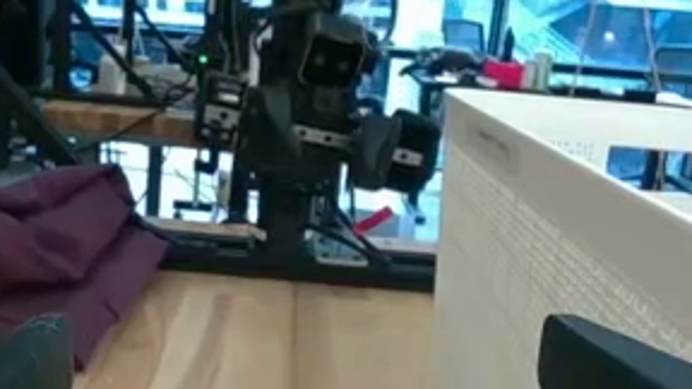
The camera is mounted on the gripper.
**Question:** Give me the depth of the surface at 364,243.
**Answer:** about 80.2 cm

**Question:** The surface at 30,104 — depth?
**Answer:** about 74.8 cm

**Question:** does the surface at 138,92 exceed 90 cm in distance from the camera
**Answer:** yep

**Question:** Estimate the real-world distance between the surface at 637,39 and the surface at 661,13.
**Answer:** about 19.3 cm

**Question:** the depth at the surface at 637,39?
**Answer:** about 472.9 cm

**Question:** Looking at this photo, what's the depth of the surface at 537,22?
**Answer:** about 470.7 cm

